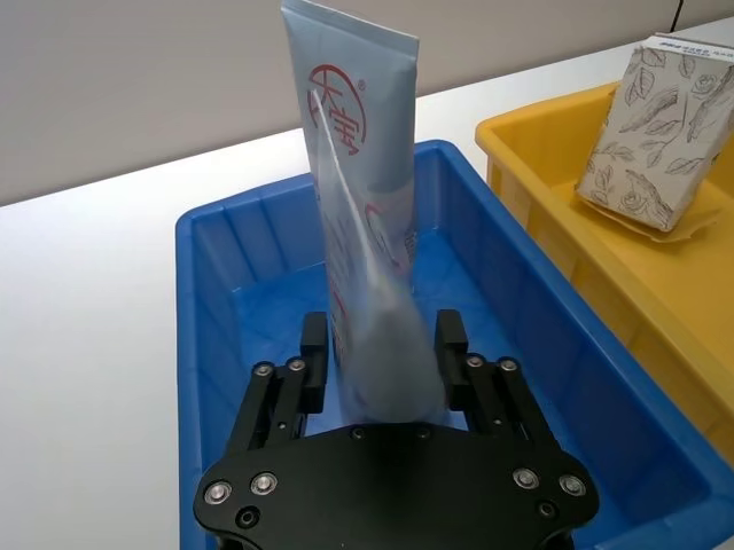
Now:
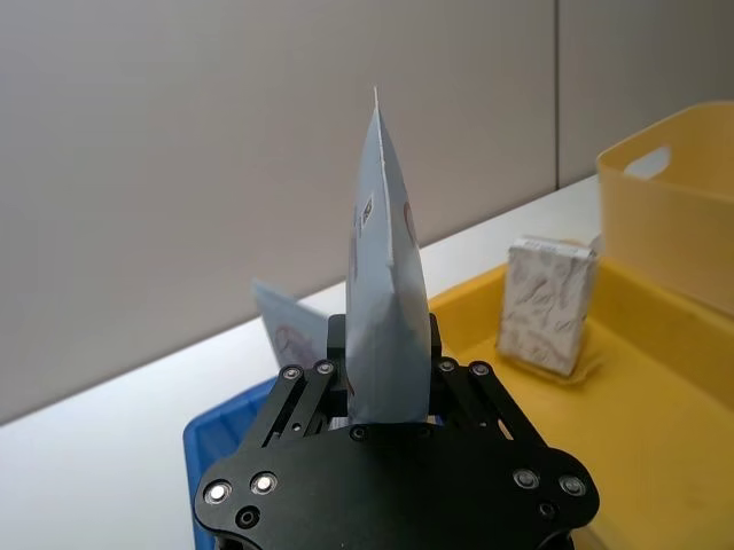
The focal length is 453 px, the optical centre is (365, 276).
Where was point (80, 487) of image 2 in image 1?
[62, 279]
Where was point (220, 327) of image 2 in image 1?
[236, 133]
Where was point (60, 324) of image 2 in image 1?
[38, 86]
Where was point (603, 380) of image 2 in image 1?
[706, 248]
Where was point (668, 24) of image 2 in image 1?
out of view
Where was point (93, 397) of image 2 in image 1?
[84, 191]
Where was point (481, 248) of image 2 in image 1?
[561, 90]
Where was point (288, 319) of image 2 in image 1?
[331, 49]
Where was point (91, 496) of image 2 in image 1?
[73, 289]
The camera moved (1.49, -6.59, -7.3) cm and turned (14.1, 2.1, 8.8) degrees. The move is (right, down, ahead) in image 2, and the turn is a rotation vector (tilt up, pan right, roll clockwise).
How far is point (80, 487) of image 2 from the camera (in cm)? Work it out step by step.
Same point in image 1: (62, 279)
Lens distortion: small
With the camera's turn undone = (62, 279) rotated by (-14.1, -2.1, -8.8) degrees = (36, 446)
Disparity in x = 36 - 80 = -44 px
Pixels from centre = 36 - 365 = -329 px
Depth = (focal length × move right - pixels from centre × move ahead) / disparity = (453 × 1.49 - (-329) × (-7.3)) / (-44) = (674.97 - 2401.7) / (-44) = -1726.73 / (-44) = 39.2 cm
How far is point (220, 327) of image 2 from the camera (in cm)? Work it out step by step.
Same point in image 1: (236, 133)
Lens distortion: small
With the camera's turn undone = (236, 133) rotated by (-14.1, -2.1, -8.8) degrees = (212, 269)
Disparity in y = 269 - 327 = -58 px
Pixels from centre = 269 - 276 = -7 px
Depth = (focal length × move down - pixels from centre × move ahead) / disparity = (453 × (-6.59) - (-7) × (-7.3)) / (-58) = (-2985.27 - 51.1) / (-58) = -3036.37 / (-58) = 52.4 cm
